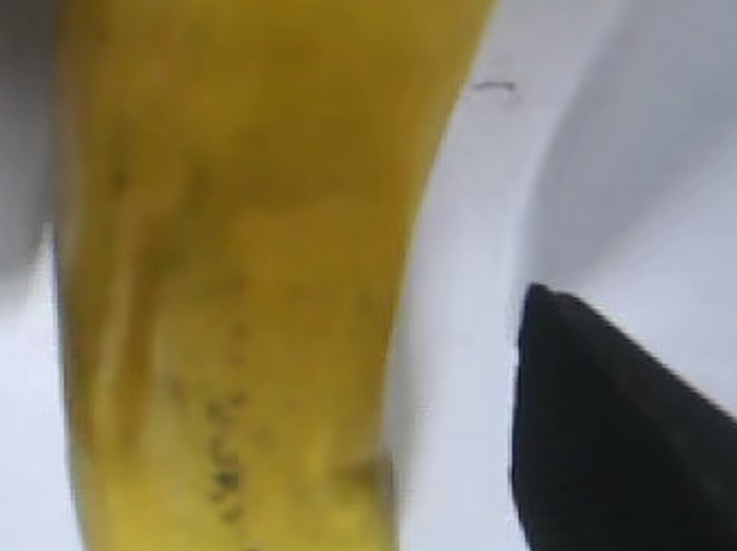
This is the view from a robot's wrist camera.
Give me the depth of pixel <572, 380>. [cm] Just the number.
10.6
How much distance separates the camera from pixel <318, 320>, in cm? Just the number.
9.7
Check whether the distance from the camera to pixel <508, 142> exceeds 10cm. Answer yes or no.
yes
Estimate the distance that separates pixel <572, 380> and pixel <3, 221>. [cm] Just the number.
7.2
